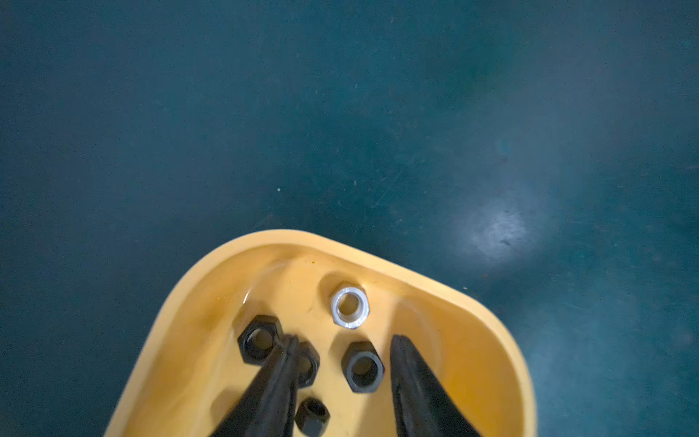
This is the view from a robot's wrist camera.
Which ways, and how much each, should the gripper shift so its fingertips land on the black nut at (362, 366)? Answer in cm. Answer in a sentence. Go 1.1 centimetres right, 6.4 centimetres down and 3.5 centimetres forward.
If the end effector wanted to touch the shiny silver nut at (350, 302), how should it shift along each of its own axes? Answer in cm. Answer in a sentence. Measured from the fingertips in the gripper frame, the shiny silver nut at (350, 302) lies 0.3 centimetres right, 3.4 centimetres down and 5.5 centimetres forward.
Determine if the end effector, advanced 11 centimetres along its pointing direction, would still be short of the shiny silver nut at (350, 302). no
